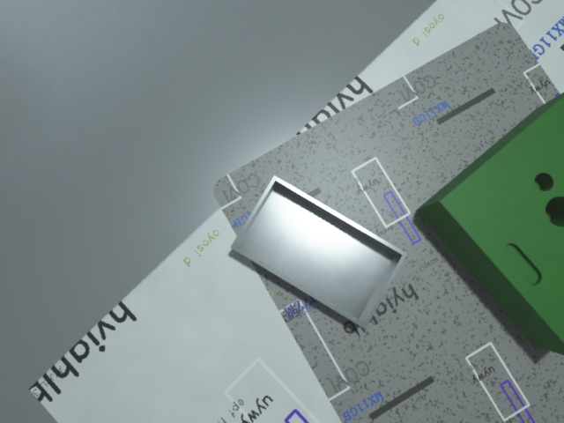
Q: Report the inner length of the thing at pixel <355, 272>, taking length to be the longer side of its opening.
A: 15.4 centimetres
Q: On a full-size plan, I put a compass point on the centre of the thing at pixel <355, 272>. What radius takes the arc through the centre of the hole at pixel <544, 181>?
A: 22.8 centimetres
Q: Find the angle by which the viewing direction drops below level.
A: 83 degrees
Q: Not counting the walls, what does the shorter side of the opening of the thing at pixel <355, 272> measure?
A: 8.1 centimetres
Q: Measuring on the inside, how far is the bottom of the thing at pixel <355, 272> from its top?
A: 3.0 centimetres
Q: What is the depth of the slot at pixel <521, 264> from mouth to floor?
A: 0.6 centimetres
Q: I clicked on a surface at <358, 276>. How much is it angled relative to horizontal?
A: 0 degrees
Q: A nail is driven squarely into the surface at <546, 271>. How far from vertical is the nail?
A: 0 degrees
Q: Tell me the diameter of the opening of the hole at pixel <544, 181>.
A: 1.9 centimetres
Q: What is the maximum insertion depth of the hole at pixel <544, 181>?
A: 2.0 centimetres
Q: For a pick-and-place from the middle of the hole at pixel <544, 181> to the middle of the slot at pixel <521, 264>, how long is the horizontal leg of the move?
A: 8.5 centimetres
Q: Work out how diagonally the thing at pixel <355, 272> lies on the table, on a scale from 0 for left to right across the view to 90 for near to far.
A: 31 degrees
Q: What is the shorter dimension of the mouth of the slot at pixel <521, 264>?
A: 1.8 centimetres
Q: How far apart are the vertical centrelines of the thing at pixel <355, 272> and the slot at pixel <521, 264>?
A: 19.1 centimetres
